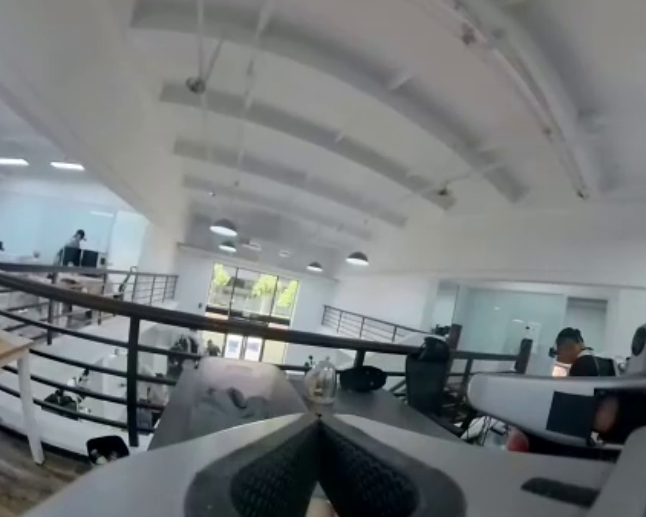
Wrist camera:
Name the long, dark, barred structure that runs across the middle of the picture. A metal railing
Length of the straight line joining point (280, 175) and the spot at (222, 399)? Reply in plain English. The actual distance between point (280, 175) and the spot at (222, 399) is close to 499 cm.
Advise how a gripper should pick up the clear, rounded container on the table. Grip its sides gently and keep it upright
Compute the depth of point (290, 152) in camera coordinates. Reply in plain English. The z-distance from the camera to point (290, 152) is 432 cm.
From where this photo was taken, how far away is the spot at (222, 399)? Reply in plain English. The camera sees the spot at (222, 399) at a depth of 55 cm.
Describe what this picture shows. A wide-angle view from a gripper shows a bright, white upper-floor workspace with dark railings, hanging lamps, a tall window and a person in a dark cap on the right.
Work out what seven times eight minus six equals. 50
